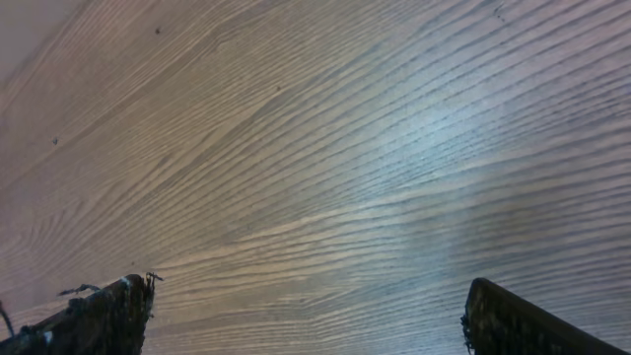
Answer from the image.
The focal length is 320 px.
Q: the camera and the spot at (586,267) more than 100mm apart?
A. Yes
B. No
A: A. Yes
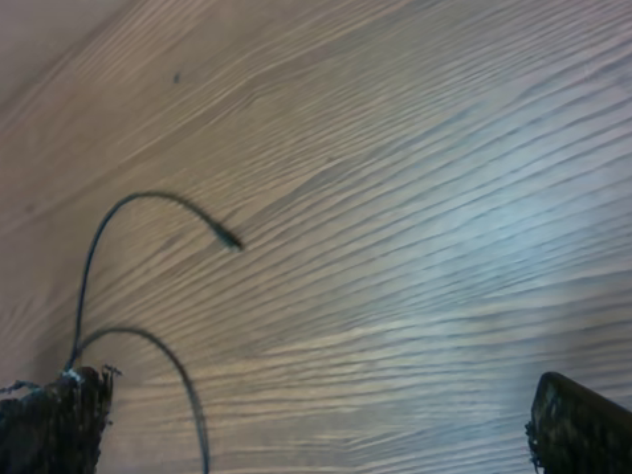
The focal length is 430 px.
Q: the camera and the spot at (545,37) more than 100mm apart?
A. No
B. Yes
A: B. Yes
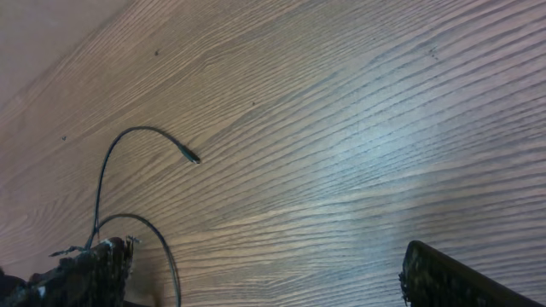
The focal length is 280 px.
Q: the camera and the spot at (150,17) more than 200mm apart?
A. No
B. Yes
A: B. Yes
